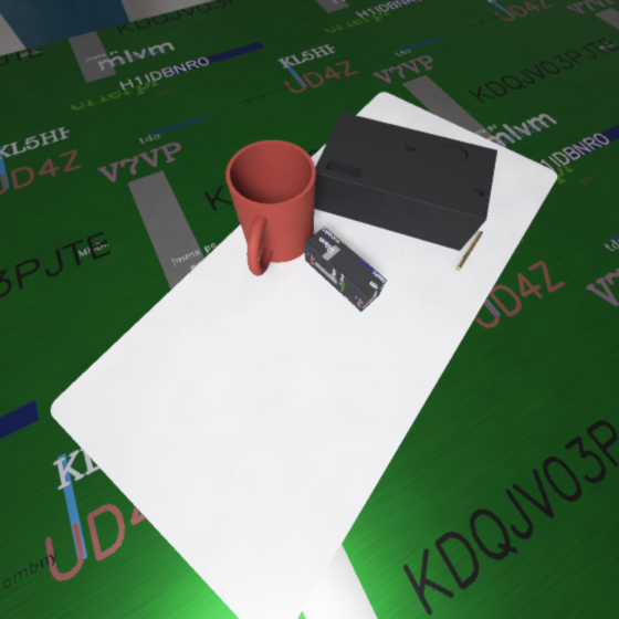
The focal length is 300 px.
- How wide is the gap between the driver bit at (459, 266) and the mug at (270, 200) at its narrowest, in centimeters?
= 14.7
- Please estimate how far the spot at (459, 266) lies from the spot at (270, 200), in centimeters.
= 20.4
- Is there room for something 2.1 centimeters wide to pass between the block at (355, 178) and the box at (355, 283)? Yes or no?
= Yes.
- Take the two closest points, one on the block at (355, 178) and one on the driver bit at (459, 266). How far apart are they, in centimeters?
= 0.5
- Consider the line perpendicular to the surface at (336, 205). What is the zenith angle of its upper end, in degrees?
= 90
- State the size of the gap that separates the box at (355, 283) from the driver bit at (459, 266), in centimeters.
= 8.5
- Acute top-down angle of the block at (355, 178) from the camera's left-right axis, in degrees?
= 20
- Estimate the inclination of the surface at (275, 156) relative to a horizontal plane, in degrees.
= 90
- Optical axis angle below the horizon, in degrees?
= 68
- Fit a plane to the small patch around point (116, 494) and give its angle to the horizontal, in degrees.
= 1
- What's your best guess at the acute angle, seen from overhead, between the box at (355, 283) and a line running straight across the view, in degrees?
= 47
